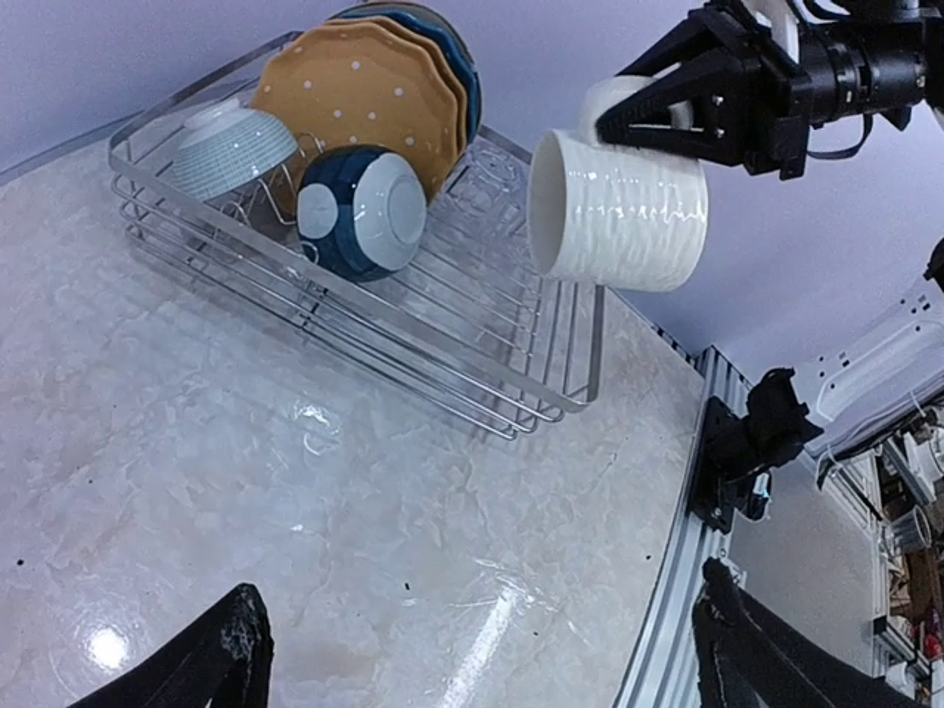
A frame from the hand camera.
### How much farther forward along the gripper's pointing direction is the blue-and-white dish located at 362,199 than the fingertips? A rough figure will do.
30 centimeters

### How much farther forward along the gripper's pointing direction is the rack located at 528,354 than the fingertips? A rough figure will do.
40 centimeters

### How much farther forward along the gripper's pointing direction is the blue plate located at 434,33 than the fingertips? A rough figure will do.
41 centimeters

### How much farther forward along the gripper's pointing direction is the yellow dotted plate located at 348,84 than the fingertips? A rough figure will do.
40 centimeters

